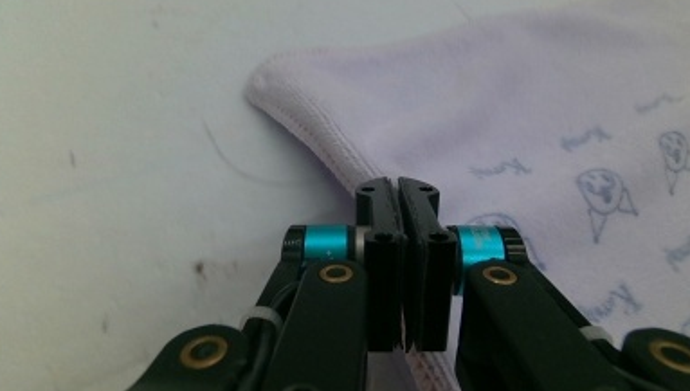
* **relative depth the cloth at (x=534, y=112) wrt the spot at (x=613, y=272):** 0.04 metres
* **range offset the spot at (x=442, y=44) behind the spot at (x=678, y=222):** 0.03 metres
* **more distant of the spot at (x=56, y=83) / the spot at (x=20, y=254):** the spot at (x=56, y=83)
* **the spot at (x=316, y=105) depth value:** 0.14 metres
* **spatial distance the spot at (x=678, y=222) to the cloth at (x=534, y=112):** 0.07 metres
* **the spot at (x=651, y=85) z distance from camera:** 0.20 metres
* **the spot at (x=442, y=44) → the spot at (x=316, y=105) length:** 0.09 metres
